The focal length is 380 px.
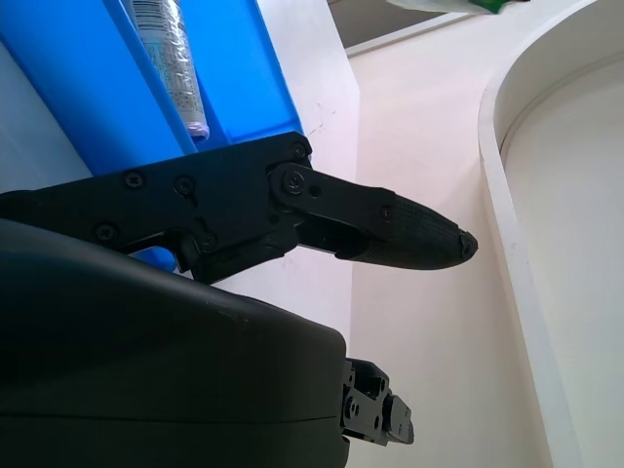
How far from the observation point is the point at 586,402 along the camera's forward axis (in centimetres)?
36.2

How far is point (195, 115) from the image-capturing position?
6.97 inches

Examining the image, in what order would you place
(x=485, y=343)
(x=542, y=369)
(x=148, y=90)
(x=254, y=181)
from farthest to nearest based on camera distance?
1. (x=485, y=343)
2. (x=542, y=369)
3. (x=148, y=90)
4. (x=254, y=181)

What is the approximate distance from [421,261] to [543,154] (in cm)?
49.2

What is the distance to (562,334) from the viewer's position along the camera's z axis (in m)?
0.40

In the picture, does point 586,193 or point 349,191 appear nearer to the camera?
point 349,191

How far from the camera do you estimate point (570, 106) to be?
52.0 centimetres

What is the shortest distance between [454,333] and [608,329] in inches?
5.82

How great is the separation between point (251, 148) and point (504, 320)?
0.40 metres

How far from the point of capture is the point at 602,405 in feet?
1.17

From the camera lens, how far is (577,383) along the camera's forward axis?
371 mm

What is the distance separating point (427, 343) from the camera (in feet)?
1.41

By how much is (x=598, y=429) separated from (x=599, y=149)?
1.068 feet

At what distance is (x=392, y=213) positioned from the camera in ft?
0.32

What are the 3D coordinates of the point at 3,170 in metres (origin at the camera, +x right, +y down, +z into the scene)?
(-0.119, -0.024, 0.142)

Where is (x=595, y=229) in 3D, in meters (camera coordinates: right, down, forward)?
(0.313, -0.006, 0.432)

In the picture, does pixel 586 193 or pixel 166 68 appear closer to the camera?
pixel 166 68

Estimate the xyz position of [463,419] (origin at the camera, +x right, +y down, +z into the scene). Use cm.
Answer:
(14.3, 18.4, 38.0)

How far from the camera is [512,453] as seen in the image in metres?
0.35

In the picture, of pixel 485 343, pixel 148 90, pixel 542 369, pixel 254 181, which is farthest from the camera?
pixel 485 343

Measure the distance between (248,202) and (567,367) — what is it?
0.42 meters

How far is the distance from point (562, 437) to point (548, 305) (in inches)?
7.15
